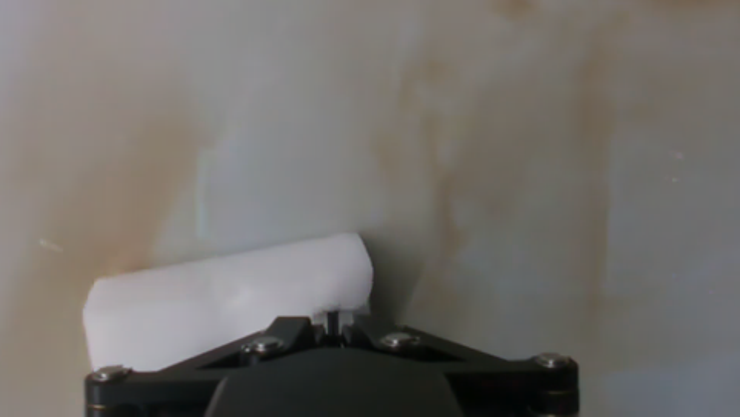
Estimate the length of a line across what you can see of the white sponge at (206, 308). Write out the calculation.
True span ~ 9.7 cm
Endpoints: (86, 332), (372, 277)
Span in pixels = sqrt((372 - 86)**2 + (332 - 277)**2) = 291 px
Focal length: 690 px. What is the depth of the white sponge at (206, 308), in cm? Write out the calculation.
Distance = focal length * true span / span in pixels = 690 * 9.7 / 291 = 23.0 cm
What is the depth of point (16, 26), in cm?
25.3
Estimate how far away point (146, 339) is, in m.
0.225
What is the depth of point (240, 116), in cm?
26.3
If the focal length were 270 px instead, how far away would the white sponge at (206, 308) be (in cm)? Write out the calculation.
Distance = focal length * true span / span in pixels = 270 * 9.7 / 291 = 9.0 cm
